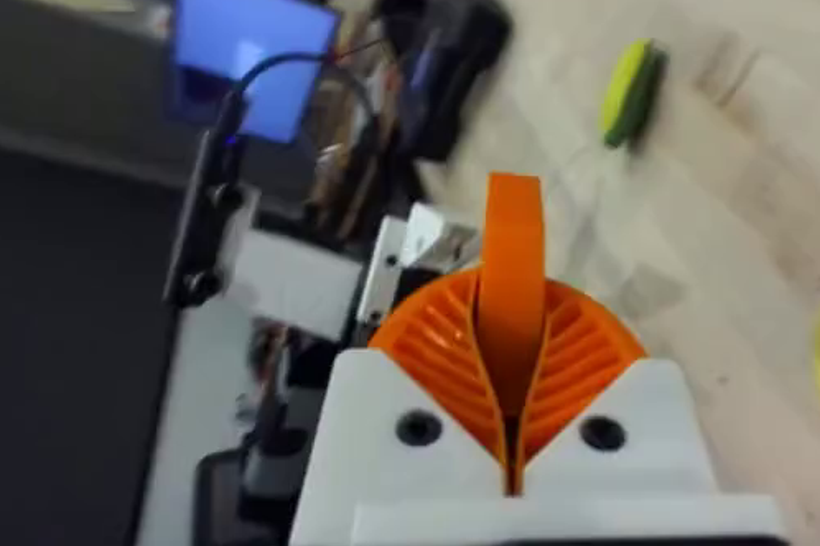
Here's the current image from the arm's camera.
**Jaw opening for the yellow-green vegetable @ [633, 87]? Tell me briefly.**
Roughly 1.7 inches.

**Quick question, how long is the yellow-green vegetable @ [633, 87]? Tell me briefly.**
3.5 inches end to end.

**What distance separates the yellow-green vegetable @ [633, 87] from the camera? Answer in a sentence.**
The yellow-green vegetable @ [633, 87] sits about 19.1 inches away.

